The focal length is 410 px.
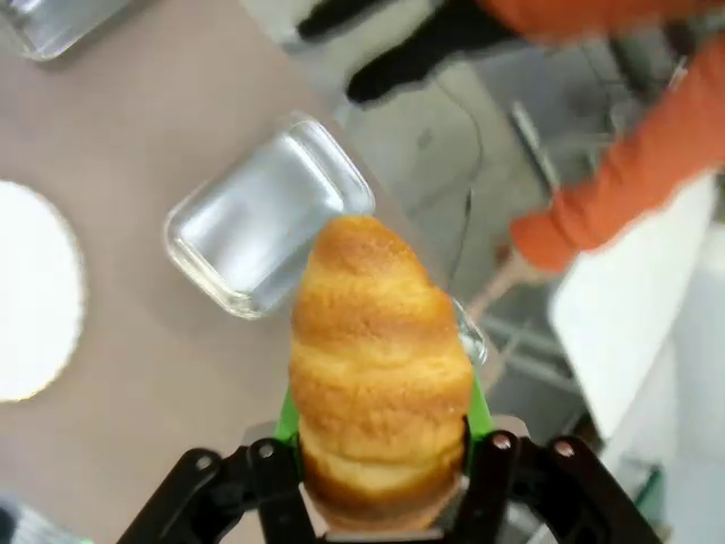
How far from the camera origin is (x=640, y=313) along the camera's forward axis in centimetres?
86.4

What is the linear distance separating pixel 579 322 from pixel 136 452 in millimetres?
768

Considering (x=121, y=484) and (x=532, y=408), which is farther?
(x=532, y=408)

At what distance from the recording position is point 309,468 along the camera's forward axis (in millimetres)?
106

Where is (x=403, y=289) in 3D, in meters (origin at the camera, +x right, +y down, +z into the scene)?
(0.011, 0.002, 0.105)

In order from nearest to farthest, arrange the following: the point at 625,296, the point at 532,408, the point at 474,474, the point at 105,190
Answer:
the point at 474,474, the point at 105,190, the point at 625,296, the point at 532,408

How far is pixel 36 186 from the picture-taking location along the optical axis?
0.305m

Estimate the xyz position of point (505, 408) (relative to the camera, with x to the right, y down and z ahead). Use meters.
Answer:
(0.751, 0.673, 1.989)

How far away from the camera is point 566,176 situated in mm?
1952

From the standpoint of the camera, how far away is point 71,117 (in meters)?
0.310

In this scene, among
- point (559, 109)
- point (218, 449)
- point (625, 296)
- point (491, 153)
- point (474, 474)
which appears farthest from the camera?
point (559, 109)

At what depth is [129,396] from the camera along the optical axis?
379 mm

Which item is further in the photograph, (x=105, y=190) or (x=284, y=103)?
(x=284, y=103)

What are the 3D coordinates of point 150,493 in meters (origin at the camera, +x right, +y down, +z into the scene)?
(-0.257, 0.257, 0.399)

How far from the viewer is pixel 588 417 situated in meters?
2.401

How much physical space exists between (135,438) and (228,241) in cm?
25.0

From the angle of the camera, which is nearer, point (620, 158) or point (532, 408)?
point (620, 158)

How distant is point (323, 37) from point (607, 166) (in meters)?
1.162

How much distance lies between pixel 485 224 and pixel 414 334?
68.62 inches

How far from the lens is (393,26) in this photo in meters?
1.418

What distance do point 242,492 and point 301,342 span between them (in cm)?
4.4

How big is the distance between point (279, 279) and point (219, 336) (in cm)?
9.7

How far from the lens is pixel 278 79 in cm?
40.1
